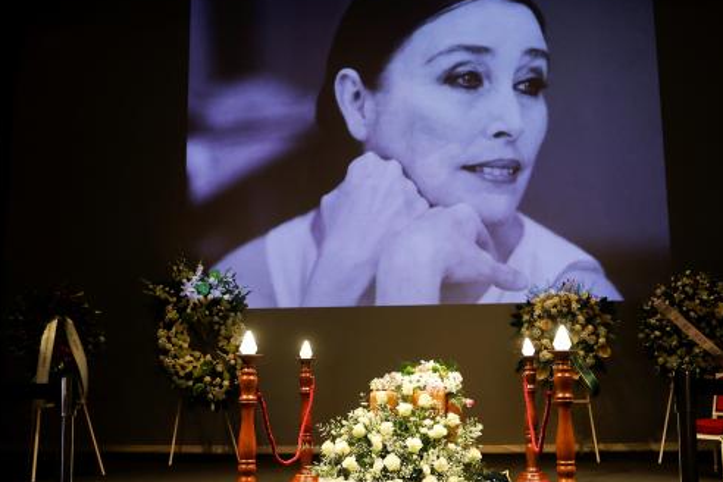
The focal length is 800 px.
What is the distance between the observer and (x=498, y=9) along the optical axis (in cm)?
883

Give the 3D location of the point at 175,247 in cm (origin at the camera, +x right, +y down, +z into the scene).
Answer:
(-209, 7, 906)

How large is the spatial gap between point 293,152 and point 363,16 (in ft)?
5.73

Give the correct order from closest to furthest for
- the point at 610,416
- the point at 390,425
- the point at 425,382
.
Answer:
the point at 390,425 → the point at 425,382 → the point at 610,416

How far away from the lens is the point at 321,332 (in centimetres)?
861

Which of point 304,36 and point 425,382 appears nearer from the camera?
point 425,382

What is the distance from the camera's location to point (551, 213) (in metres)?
8.43

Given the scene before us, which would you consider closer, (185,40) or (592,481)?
(592,481)

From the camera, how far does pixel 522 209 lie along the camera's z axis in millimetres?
8419

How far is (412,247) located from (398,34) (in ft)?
7.92

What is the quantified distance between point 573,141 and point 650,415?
3.02m

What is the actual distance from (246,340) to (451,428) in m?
1.23

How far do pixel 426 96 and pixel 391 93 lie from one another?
1.33 feet

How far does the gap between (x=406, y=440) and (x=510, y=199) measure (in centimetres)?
481

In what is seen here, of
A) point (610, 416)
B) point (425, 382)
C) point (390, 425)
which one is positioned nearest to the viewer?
point (390, 425)

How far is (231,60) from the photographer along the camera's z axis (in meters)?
9.15

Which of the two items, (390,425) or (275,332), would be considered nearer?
(390,425)

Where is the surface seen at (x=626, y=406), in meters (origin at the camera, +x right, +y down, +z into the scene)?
(2.81, 1.75, 8.31)

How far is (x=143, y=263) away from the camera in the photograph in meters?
9.15

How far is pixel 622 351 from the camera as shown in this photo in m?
8.36

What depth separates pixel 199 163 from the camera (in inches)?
355

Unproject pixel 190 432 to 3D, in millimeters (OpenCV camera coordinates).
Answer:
(-1872, 2100, 8770)

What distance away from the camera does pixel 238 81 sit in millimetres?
9096
